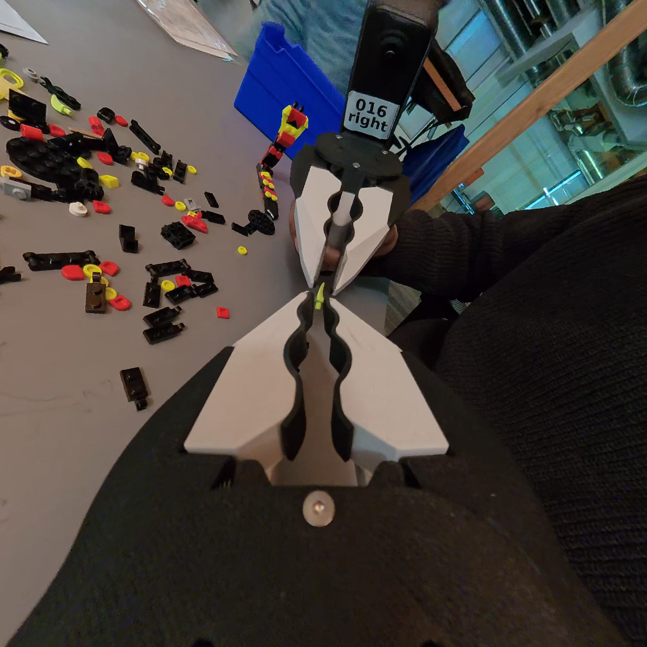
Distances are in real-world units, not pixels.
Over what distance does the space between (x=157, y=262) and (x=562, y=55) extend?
566.3 centimetres

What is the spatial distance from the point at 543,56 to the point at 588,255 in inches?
205.44

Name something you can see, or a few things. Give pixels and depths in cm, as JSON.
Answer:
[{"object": "blue bin", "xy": [287, 91], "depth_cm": 39.0}, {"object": "grey table", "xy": [52, 385], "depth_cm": 11.8}, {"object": "dark sleeve", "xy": [525, 350], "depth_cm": 23.4}]

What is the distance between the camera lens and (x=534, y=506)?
5.5 centimetres

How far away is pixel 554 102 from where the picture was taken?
2.062 meters

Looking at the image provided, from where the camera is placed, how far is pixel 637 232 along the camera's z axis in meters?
0.220

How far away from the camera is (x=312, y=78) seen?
0.530 m

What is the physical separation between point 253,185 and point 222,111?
14.6cm

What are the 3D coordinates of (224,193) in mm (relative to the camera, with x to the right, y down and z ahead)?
(-102, -134, 280)

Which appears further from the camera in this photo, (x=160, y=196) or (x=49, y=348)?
(x=160, y=196)

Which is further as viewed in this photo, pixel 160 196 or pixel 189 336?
pixel 160 196

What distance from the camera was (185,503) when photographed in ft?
0.177

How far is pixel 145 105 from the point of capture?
0.264 meters

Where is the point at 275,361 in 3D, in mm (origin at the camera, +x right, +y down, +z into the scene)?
(-16, 12, 90)

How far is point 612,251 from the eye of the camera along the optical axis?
0.226 metres

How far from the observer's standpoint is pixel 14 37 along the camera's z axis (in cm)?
20.0

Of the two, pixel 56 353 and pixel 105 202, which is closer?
pixel 56 353

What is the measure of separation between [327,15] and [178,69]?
96.4cm
